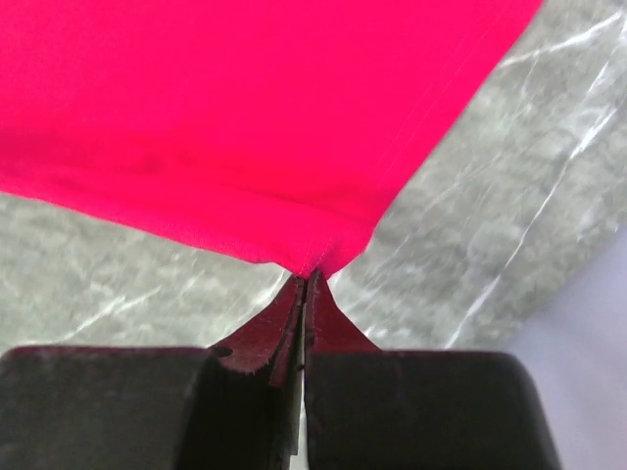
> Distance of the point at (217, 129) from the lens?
19 cm.
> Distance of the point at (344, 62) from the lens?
18 cm.
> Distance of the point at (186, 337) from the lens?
24 cm.
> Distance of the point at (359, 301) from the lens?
24 cm.
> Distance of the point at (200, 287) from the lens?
23 cm.
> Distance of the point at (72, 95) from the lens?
18 cm.
